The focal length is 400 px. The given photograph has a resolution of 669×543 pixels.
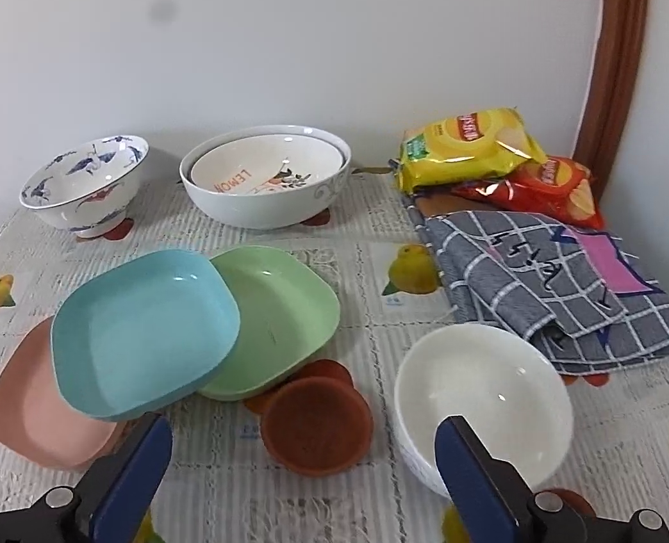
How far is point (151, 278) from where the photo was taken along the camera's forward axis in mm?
304

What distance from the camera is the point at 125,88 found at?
0.45 meters

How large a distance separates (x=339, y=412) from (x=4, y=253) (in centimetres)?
50.5

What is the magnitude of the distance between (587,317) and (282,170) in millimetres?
399

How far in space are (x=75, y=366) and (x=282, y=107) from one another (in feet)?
1.37

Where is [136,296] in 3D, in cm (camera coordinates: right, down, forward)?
(-16.2, 1.8, 29.7)

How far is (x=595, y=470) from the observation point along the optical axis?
229mm

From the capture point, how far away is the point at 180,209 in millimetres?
471

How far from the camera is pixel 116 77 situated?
1.435 feet

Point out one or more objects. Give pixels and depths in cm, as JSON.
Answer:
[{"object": "blue plate", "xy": [141, 326], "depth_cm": 28.0}, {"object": "pink plate", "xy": [38, 416], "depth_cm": 24.1}]

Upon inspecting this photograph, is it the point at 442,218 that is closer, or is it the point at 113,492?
the point at 113,492

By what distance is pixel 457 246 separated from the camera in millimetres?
341

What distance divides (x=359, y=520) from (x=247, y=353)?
0.507 ft

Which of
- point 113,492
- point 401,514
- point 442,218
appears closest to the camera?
point 113,492

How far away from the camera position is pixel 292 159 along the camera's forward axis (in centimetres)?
50.4

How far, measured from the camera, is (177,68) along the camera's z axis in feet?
1.48

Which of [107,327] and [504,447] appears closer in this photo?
[504,447]

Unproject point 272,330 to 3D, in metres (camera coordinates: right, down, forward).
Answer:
(-0.052, 0.049, 0.326)
